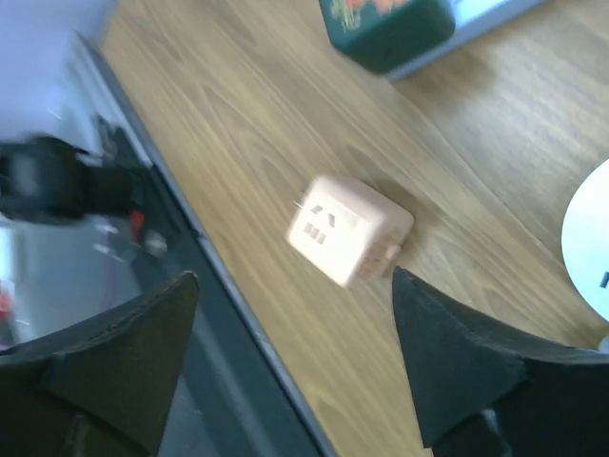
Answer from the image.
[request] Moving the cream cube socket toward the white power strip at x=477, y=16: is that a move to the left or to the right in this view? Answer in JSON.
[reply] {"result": "right"}
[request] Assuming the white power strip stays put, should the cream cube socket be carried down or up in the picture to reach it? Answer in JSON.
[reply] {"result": "up"}
